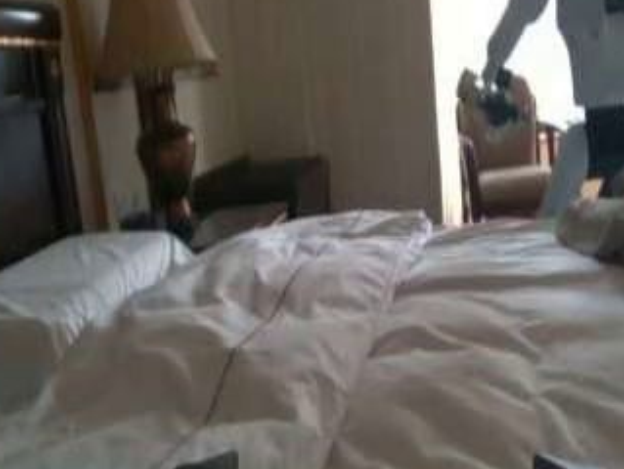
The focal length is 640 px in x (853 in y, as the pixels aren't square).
camera-to-spot at (400, 182) distance (m) = 3.58
the spot at (315, 157) vs the spot at (257, 192) closest = spot at (257, 192)
depth at the spot at (462, 255) (m) = 1.50
depth at the spot at (202, 61) (m) = 2.29
the spot at (470, 12) range from camera (m) = 4.37
sensor-to-spot at (180, 180) distance (m) = 2.36
measured distance the spot at (202, 61) to the spot at (257, 192) (m) = 0.73
